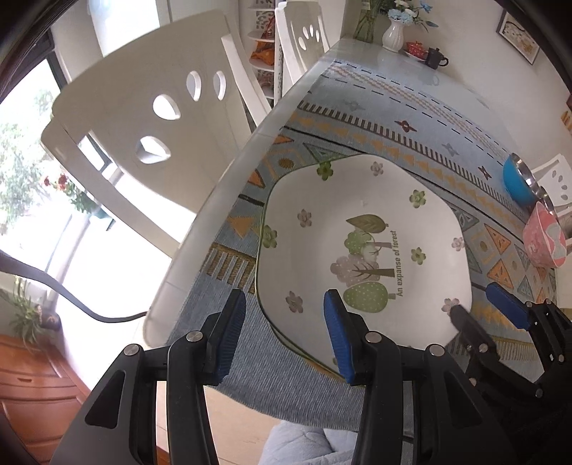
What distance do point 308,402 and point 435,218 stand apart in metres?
0.19

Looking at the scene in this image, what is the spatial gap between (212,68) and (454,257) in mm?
384

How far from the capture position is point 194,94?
9.43 inches

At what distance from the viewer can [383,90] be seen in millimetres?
341

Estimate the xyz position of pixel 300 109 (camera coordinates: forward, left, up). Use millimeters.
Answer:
(280, -24, 188)

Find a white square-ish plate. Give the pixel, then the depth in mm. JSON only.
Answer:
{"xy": [357, 229], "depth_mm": 182}

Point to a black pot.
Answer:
[434, 59]

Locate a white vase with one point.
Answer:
(393,34)

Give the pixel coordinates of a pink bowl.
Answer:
(543,243)

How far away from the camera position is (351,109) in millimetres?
291

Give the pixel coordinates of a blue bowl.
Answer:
[515,178]

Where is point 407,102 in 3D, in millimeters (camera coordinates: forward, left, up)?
(332, -253, 279)

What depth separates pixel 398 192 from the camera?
17.6cm

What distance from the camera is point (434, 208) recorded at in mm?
163

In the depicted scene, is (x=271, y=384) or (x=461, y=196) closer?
(x=271, y=384)

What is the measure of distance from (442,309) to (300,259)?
0.13 m

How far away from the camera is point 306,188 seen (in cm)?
16.8

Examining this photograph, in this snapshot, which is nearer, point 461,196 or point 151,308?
point 151,308

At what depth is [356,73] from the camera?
36.9cm

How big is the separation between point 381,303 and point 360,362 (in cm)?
10.5

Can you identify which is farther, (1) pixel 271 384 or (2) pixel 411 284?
(2) pixel 411 284

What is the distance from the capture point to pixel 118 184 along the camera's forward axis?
18.0 centimetres
